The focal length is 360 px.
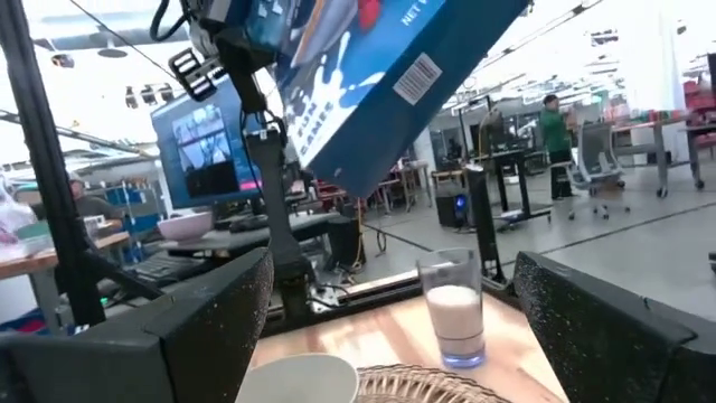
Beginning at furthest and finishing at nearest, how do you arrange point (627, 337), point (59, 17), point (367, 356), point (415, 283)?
point (59, 17) > point (415, 283) > point (367, 356) > point (627, 337)

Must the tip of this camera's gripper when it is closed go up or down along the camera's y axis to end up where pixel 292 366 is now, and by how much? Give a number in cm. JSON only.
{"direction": "down", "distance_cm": 18.6}

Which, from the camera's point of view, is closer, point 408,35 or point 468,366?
point 408,35

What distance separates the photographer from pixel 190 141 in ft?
5.321

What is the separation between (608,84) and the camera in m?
5.614

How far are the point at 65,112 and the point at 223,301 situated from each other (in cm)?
609.7

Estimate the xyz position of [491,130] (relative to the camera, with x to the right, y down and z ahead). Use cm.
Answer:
(197.8, -113.9, 556.0)

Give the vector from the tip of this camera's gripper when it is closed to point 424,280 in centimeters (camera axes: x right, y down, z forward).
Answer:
(7.5, 8.6, 39.2)

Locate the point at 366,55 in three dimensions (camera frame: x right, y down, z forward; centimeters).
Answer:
(0.2, -9.9, 23.9)

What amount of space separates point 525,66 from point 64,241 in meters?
6.606

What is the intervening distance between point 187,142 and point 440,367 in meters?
1.530

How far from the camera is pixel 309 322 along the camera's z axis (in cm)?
74.7

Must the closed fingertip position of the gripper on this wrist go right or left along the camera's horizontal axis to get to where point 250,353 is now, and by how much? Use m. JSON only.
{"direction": "left", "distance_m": 0.039}

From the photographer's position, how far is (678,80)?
5041mm

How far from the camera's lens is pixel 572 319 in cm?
8.1

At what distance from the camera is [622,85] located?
5558 mm

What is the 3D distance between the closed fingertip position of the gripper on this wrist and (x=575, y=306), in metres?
0.047

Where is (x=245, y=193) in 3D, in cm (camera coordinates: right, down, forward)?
(-49.7, -4.9, 153.4)

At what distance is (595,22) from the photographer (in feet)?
18.155

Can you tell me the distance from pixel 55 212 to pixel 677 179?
7.362 metres

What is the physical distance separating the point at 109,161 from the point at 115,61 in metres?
1.369

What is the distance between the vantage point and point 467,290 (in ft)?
1.549

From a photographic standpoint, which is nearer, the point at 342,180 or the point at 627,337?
the point at 627,337

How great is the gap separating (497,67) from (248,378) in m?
6.512

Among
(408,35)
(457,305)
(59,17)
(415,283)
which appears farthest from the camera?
(59,17)

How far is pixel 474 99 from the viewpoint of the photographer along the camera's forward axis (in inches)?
230.28

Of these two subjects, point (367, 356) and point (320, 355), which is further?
point (367, 356)
